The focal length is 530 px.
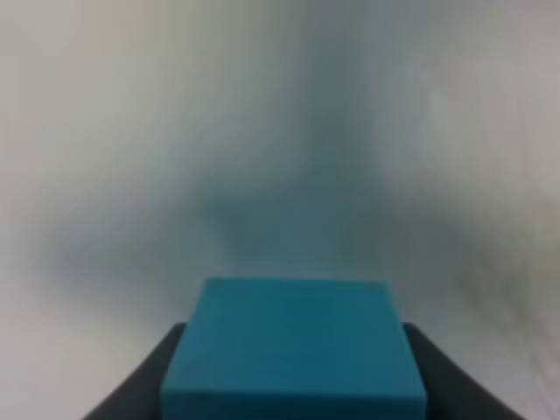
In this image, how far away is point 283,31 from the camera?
136mm

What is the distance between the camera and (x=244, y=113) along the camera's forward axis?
144 mm

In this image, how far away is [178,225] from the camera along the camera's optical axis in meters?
0.156

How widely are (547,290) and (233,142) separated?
97 mm

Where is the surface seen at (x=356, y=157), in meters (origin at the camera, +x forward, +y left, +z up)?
(0.145, -0.021, 0.013)

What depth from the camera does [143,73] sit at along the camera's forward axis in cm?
14.4

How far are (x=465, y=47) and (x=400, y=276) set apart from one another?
2.53 inches

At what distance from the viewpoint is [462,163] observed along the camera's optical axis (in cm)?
14.2

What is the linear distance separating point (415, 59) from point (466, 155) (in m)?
0.029

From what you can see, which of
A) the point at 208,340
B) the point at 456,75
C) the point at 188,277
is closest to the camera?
the point at 208,340

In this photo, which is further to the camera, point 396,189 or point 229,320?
point 396,189

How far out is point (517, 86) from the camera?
135mm

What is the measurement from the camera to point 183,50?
0.141 metres

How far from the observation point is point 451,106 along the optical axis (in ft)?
0.453

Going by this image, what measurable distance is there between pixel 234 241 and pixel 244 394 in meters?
0.072

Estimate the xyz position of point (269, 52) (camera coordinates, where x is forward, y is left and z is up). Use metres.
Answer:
(0.138, 0.003, 0.040)

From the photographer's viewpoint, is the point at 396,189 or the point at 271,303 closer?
the point at 271,303

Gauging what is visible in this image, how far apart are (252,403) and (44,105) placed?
0.106 m

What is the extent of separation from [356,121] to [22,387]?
140 millimetres

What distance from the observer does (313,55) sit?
138mm

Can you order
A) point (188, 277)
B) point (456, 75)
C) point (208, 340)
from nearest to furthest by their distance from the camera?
point (208, 340) < point (456, 75) < point (188, 277)

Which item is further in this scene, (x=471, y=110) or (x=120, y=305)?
(x=120, y=305)

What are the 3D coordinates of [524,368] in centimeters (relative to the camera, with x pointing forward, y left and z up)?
(15.7, -7.2, -4.7)
